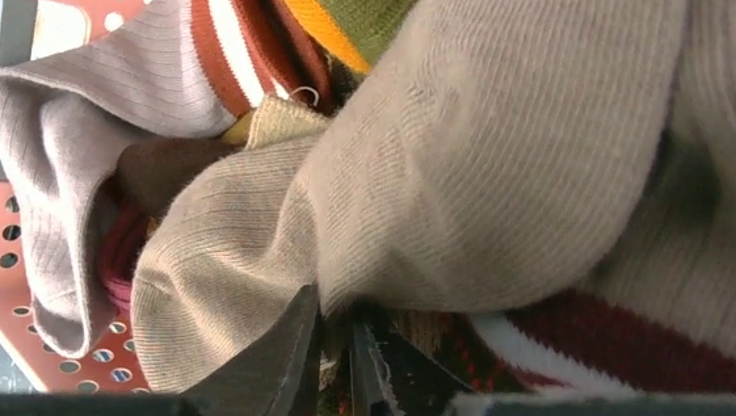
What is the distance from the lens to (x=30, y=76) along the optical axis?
0.219 metres

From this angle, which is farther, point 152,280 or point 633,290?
point 152,280

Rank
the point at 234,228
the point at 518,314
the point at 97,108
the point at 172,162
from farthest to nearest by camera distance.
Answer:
the point at 97,108 > the point at 172,162 > the point at 234,228 > the point at 518,314

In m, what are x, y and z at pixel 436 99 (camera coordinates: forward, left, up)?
(0.100, -0.012, 0.019)

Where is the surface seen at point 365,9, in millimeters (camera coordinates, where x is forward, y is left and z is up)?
(137, 1, 47)

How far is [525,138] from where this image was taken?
91mm

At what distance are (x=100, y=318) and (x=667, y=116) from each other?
193 millimetres

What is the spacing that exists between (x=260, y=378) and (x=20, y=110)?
19.9cm

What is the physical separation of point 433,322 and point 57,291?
0.175 m

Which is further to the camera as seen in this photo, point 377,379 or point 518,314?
point 518,314

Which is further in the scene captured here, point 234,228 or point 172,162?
point 172,162

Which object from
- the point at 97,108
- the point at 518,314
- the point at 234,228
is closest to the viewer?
the point at 518,314

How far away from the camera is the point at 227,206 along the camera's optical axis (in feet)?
0.504

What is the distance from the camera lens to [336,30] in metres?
0.142

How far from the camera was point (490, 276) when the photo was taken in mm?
102

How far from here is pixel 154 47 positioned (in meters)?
0.243

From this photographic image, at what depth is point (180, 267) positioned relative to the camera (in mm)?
157

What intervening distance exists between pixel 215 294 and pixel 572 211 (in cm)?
9.8

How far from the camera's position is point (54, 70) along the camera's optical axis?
22.4cm

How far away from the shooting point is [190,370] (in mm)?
156

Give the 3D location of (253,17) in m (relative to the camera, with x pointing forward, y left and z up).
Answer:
(0.169, 0.034, 0.056)

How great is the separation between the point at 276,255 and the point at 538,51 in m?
0.080

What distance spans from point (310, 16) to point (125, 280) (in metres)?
0.123
